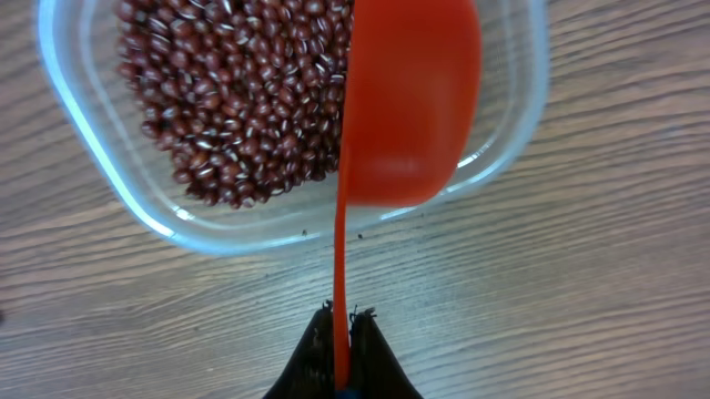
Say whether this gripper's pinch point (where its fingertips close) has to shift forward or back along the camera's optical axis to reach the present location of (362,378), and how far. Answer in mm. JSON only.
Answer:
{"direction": "back", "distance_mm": 30}

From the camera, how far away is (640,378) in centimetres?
27.2

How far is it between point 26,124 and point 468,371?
0.325 m

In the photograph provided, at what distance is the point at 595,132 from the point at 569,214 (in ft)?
0.166

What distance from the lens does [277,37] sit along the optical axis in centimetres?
14.6

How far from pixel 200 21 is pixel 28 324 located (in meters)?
0.254

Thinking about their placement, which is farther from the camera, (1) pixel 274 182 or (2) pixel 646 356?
(2) pixel 646 356

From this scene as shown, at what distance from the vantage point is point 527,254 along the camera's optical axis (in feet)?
0.752

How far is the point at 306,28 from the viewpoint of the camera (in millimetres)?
147

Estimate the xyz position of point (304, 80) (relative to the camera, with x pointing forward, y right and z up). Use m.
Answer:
(0.154, -0.020, 0.050)

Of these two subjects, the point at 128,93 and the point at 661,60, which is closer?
the point at 128,93

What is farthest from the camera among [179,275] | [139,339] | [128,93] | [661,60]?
[139,339]

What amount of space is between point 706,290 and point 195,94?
33.3 centimetres

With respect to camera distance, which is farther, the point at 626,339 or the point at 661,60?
the point at 626,339

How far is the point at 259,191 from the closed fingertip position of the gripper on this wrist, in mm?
86

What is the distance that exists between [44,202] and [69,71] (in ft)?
0.461

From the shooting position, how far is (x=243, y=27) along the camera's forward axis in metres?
0.142

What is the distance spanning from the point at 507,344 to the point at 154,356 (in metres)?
0.257

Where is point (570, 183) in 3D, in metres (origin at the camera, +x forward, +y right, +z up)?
(0.210, 0.129, 0.009)

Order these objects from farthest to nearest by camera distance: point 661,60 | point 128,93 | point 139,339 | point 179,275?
point 139,339
point 179,275
point 661,60
point 128,93

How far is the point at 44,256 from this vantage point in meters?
0.228

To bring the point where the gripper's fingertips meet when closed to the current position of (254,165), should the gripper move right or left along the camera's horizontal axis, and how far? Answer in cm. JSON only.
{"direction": "left", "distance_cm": 4.2}

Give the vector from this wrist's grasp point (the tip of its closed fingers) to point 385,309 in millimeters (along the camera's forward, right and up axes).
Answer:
(151, 23, -41)

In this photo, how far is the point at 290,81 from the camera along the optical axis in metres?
0.152

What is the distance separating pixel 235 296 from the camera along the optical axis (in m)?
0.241

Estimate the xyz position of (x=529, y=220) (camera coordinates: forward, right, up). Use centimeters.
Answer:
(22.0, 10.9, -1.3)

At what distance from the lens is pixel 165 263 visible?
23.1cm
